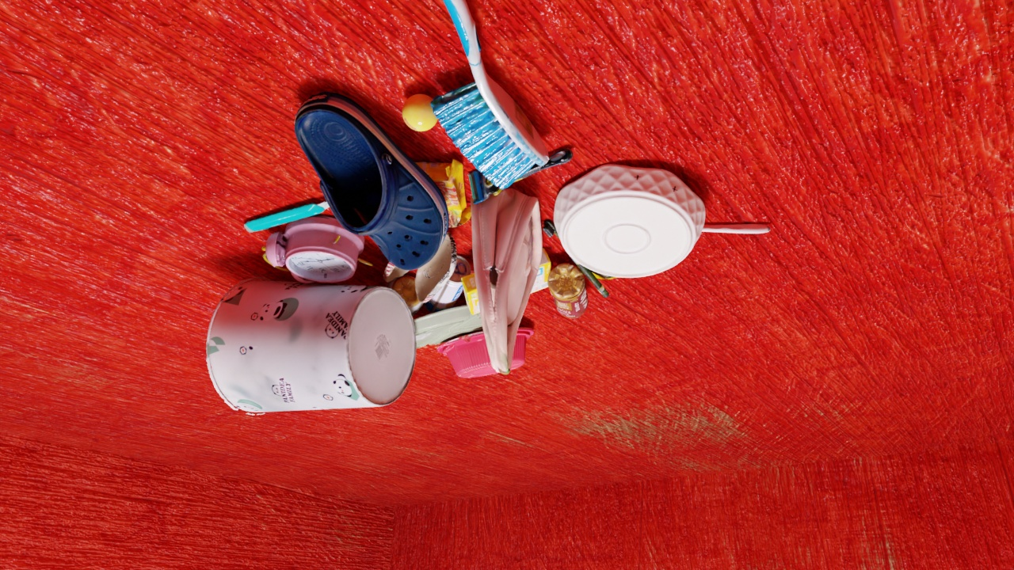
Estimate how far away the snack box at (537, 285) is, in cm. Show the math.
Opposite edges: (464, 296), (551, 266)
True size across the line of sight ≈ 14.5 cm
Size in the image = √((551 - 464)² + (296 - 266)²) = 92 px
Focal length ≈ 730 px
Distance from the camera = focal length · true size / size in the image = 730 · 14.5 / 92 = 115.1 cm
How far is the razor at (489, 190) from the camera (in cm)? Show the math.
Opposite edges: (469, 183), (572, 157)
True size across the line of sight ≈ 13.3 cm
Size in the image = √((572 - 469)² + (183 - 157)²) = 106 px
Distance from the camera = focal length · true size / size in the image = 730 · 13.3 / 106 = 91.6 cm
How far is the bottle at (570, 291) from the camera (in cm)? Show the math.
Opposite edges: (568, 263), (569, 318)
True size across the line of sight ≈ 9.0 cm
Size in the image = √((569 - 568)² + (318 - 263)²) = 55 px
Distance from the camera = focal length · true size / size in the image = 730 · 9.0 / 55 = 119.5 cm
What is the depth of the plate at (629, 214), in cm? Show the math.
Opposite edges: (553, 221), (704, 221)
True size across the line of sight ≈ 20.5 cm
Size in the image = 704 - 553 = 151 px
Distance from the camera = focal length · true size / size in the image = 730 · 20.5 / 151 = 99.1 cm
